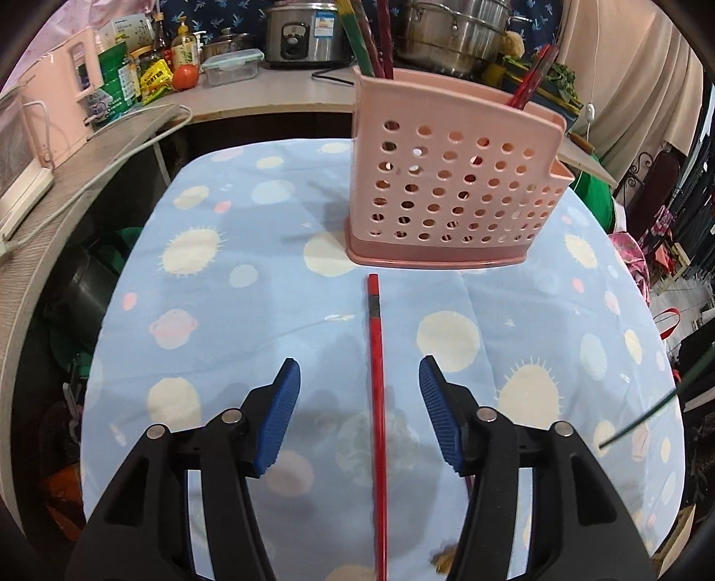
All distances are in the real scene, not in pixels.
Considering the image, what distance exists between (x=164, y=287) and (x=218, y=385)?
4.23 inches

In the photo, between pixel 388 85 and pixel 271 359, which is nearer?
pixel 388 85

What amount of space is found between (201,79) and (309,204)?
68.8cm

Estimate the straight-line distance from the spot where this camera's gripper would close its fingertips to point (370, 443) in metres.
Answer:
0.06

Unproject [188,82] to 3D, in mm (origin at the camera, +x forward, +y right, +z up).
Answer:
(438, -427, 519)

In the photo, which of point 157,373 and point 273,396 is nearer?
point 273,396

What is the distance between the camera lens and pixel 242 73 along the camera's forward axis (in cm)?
44.0

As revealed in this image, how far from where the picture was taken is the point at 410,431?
0.508 ft

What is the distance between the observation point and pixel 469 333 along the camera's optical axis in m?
0.20

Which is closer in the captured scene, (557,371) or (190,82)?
(557,371)

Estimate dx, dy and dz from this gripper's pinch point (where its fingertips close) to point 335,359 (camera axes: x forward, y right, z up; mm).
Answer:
(48, -15, -12)

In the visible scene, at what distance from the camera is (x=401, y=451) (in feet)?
0.48

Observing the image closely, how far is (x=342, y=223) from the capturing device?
0.25 meters

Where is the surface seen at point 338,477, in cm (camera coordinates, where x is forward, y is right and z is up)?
(13.5, -1.2, -11.1)

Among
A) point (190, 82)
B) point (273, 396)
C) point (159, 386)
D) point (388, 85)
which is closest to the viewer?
point (273, 396)

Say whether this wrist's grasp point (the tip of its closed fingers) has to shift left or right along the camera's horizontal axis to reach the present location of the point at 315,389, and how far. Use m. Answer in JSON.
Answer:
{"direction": "left", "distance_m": 0.027}

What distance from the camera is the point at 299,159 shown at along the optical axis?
1.049ft

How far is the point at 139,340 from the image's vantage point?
166 mm

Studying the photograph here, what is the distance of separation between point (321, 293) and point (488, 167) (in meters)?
0.15

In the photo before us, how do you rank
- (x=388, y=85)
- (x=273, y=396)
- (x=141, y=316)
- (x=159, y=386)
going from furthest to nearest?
(x=141, y=316) > (x=159, y=386) > (x=388, y=85) > (x=273, y=396)

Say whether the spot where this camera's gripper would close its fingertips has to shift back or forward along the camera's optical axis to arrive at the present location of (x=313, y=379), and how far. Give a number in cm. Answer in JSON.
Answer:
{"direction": "forward", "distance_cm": 3.9}

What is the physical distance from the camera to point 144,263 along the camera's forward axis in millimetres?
209

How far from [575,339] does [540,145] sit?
0.18 metres

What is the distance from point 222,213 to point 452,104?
235mm

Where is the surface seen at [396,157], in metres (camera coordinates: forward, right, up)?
(0.151, 0.023, 0.080)

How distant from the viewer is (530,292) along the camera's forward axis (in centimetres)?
22.3

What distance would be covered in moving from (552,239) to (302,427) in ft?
1.10
